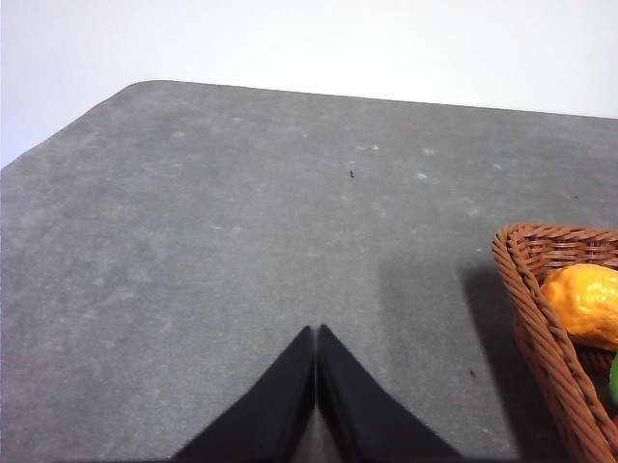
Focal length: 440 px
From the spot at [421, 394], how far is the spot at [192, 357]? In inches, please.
Approximately 5.4 inches.

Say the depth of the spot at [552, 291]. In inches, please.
Approximately 10.3 inches.

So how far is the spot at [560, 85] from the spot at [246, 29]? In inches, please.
Roughly 19.9 inches.

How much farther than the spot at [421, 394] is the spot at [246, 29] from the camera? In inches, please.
16.7 inches more distance.

